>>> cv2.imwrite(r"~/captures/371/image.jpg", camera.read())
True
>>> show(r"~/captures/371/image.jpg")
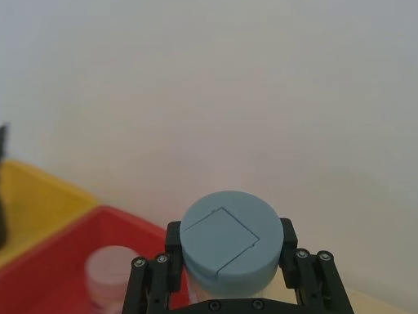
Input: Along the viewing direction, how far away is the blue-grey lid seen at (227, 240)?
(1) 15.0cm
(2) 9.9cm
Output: 1
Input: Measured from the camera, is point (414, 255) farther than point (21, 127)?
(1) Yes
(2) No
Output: 2
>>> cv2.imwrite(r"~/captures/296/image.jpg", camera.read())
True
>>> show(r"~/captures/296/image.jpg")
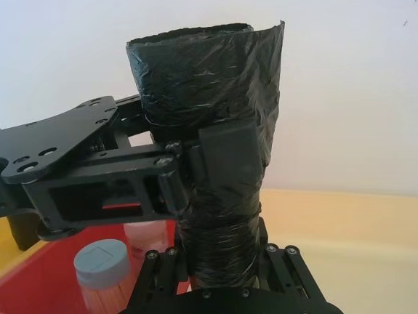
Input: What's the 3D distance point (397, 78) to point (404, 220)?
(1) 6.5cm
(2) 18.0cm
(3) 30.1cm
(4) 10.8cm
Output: 2
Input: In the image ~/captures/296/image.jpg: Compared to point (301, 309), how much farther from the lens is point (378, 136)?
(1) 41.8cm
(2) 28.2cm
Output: 2
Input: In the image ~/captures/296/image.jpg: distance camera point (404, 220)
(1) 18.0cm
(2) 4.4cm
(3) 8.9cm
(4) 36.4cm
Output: 4
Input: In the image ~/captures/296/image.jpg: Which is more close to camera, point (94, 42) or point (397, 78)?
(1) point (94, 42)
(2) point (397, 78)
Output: 2
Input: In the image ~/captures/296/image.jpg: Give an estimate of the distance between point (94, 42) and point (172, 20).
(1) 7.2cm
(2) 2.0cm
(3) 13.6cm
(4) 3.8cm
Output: 3
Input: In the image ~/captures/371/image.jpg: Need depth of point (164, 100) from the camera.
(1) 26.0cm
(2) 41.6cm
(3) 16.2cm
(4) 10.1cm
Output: 2
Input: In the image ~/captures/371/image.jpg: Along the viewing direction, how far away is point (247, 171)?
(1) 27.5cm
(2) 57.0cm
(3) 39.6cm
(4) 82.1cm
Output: 3
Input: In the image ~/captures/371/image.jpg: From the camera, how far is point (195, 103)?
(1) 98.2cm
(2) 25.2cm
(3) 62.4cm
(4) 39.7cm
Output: 4
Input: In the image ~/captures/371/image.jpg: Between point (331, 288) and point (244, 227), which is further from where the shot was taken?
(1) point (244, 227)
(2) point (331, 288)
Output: 1
